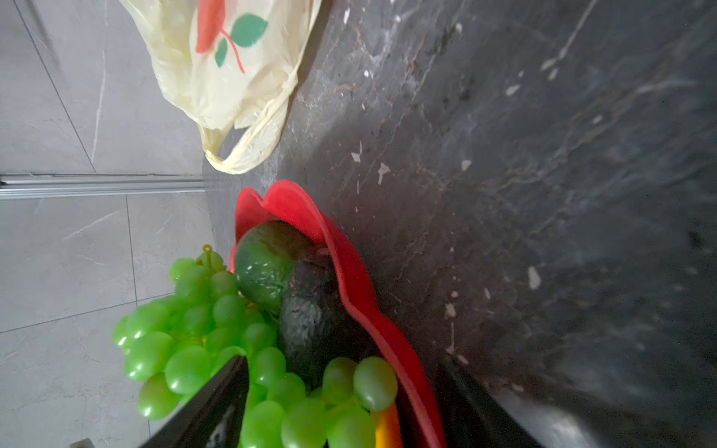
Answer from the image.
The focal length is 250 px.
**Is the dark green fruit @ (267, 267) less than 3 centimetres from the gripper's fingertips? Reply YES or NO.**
NO

